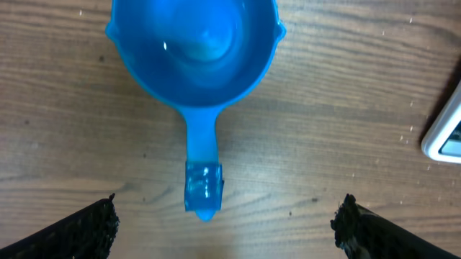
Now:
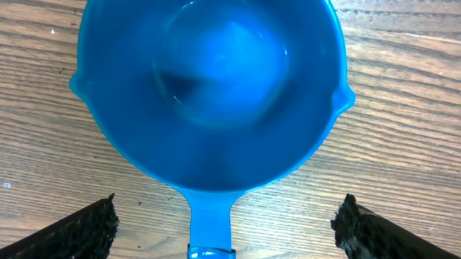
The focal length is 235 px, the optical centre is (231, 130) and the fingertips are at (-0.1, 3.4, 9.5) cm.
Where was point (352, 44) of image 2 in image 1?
[294, 12]
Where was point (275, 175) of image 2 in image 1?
[243, 90]
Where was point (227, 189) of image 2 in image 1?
[212, 106]
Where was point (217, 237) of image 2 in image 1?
[208, 150]
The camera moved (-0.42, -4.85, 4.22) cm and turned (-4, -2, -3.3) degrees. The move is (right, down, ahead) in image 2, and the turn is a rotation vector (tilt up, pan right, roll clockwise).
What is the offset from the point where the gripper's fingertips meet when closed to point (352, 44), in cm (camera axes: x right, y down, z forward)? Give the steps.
Match in image 1: (294, 12)
Lens distortion: small
Corrected for the turn = (294, 12) rotated by (4, 2, 3.3) degrees = (313, -6)
Shift in y = -6 - 44 = -50 px
Pixels from centre = -6 - 130 = -136 px
Depth = (focal length · move down - pixels from centre · move ahead) / shift = (235 · (-4.85) - (-136) · 4.22) / (-50) = (-1139.75 - (-573.92)) / (-50) = -565.83 / (-50) = 11.3 cm
Right of the camera = (x - centre x) · depth / focal length = (352 - 231) · 11.3 / 235 = 5.8 cm
Down from the camera = (y - centre y) · depth / focal length = (44 - 130) · 11.3 / 235 = -4.1 cm
Offset = (right, down, depth) - fingertips = (5.8, -4.1, 11.3) - (-0.1, 3.4, 9.5) = (5.9, -7.5, 1.8) cm
If I closed now, would that point be between the fingertips? no
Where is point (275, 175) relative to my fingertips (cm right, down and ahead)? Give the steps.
Match in image 1: (243, 90)
Lens distortion: small
Corrected for the turn = (243, 90) rotated by (4, 2, 3.3) degrees = (254, 74)
Shift in y = 74 - 175 = -101 px
Pixels from centre = 74 - 130 = -56 px
Depth = (focal length · move down - pixels from centre · move ahead) / shift = (235 · (-4.85) - (-56) · 4.22) / (-101) = (-1139.75 - (-236.32)) / (-101) = -903.43 / (-101) = 8.9 cm
Right of the camera = (x - centre x) · depth / focal length = (275 - 231) · 8.9 / 235 = 1.7 cm
Down from the camera = (y - centre y) · depth / focal length = (175 - 130) · 8.9 / 235 = 1.7 cm
Offset = (right, down, depth) - fingertips = (1.7, 1.7, 8.9) - (-0.1, 3.4, 9.5) = (1.8, -1.7, -0.6) cm
If I closed now, would that point be between the fingertips? maybe
